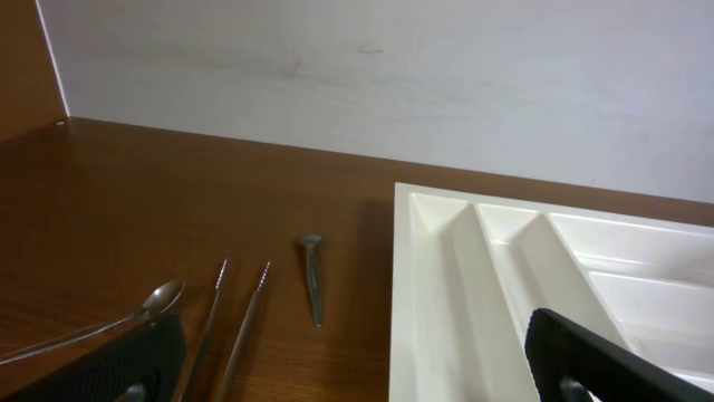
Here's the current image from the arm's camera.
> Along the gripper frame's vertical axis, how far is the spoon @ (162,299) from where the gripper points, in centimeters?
13.5 centimeters down
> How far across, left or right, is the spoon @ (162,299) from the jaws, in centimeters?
16.5 centimeters left
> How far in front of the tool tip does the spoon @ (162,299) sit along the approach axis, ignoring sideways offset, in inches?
6.5 inches
